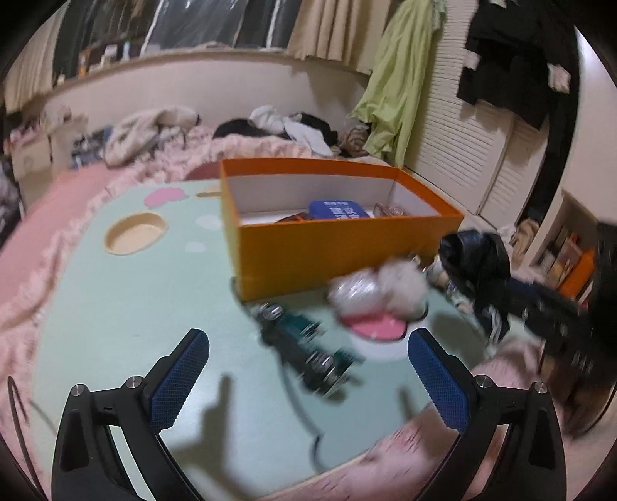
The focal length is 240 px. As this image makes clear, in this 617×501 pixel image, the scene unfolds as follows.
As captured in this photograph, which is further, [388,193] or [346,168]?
[388,193]

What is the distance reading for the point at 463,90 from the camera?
2.030 ft

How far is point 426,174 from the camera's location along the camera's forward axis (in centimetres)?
100.1

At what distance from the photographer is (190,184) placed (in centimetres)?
30.1

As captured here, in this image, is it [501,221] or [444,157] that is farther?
[444,157]

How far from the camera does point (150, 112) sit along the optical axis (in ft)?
2.654

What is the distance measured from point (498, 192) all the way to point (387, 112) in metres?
0.618

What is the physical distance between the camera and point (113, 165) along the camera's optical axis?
780 millimetres

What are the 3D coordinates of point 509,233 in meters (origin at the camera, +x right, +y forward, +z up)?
(0.740, 0.637, 0.104)

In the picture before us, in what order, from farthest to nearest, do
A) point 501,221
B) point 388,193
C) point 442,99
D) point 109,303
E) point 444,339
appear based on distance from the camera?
point 442,99, point 501,221, point 388,193, point 444,339, point 109,303

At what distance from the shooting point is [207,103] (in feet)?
3.402

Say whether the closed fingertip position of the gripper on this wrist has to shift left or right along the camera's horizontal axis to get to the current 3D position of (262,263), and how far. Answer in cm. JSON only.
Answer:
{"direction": "left", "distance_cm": 3.0}

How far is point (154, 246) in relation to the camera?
20.0cm

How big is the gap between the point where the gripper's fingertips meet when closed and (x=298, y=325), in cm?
1.1

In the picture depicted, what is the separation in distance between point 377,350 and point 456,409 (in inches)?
4.06

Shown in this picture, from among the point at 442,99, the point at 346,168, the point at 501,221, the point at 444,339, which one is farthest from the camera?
the point at 442,99

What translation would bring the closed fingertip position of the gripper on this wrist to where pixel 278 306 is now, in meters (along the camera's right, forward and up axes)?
(-0.018, 0.016, 0.007)

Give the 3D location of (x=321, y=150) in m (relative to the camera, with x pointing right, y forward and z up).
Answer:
(0.066, 1.069, 0.543)

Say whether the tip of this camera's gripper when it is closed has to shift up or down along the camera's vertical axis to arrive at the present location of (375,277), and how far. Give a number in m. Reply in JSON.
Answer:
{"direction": "up", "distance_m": 0.023}

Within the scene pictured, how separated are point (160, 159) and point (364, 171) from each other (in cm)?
98.8

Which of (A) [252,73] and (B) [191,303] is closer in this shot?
(B) [191,303]

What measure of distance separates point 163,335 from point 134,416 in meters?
0.103

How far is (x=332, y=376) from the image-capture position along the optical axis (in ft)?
0.389

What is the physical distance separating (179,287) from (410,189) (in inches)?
11.39

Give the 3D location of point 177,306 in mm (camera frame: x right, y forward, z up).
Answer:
(-97, 157, -33)

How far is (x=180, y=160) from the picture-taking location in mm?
748

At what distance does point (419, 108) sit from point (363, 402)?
50.95 inches
